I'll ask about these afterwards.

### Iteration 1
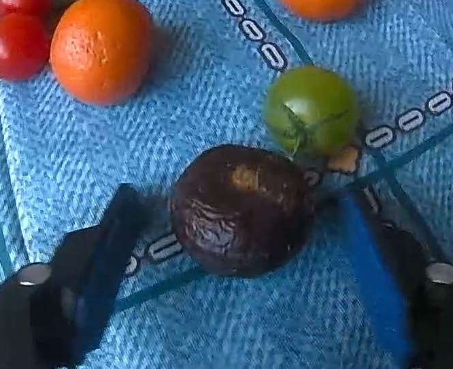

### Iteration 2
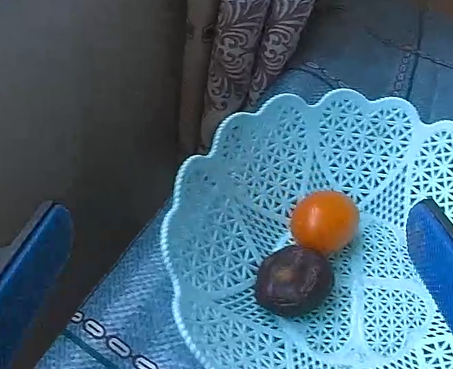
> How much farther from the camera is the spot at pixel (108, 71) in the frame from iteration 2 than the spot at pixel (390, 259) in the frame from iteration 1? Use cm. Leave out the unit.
21.9
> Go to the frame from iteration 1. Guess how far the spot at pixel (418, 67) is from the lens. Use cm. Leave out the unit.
15.0

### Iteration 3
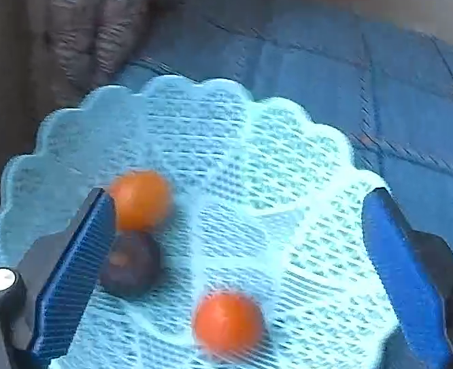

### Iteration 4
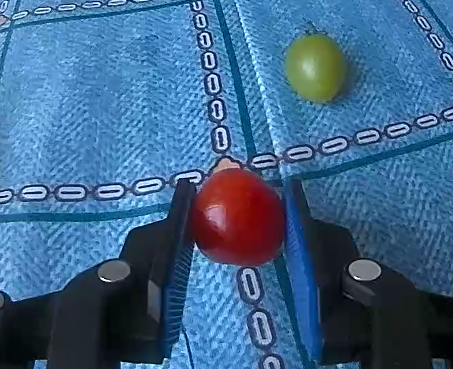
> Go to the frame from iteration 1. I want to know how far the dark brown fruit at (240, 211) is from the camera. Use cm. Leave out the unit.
10.2

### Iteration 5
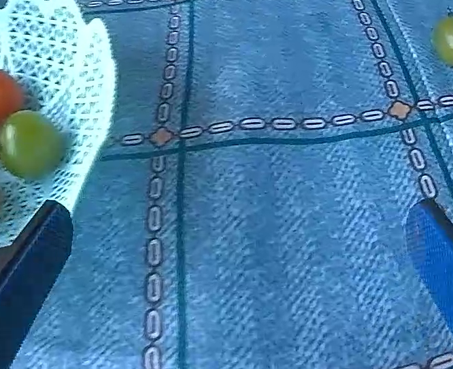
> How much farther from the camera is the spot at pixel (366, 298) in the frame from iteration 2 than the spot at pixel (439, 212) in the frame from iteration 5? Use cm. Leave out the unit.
12.5
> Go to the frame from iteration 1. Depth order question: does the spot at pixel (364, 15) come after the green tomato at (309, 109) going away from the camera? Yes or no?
Yes
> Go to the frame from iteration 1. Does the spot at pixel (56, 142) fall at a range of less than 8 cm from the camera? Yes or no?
No
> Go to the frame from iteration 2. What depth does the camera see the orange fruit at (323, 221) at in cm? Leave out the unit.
22.1
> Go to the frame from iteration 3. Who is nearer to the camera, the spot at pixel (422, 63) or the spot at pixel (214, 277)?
spot at pixel (214, 277)
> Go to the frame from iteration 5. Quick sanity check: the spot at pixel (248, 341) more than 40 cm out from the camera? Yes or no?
No
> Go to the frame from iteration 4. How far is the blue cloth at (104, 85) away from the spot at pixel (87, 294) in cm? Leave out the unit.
14.3
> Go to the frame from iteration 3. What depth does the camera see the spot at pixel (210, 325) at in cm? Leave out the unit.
20.2
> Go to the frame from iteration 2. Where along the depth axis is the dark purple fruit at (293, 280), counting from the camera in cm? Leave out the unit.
20.9
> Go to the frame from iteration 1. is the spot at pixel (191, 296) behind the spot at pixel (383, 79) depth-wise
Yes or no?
No
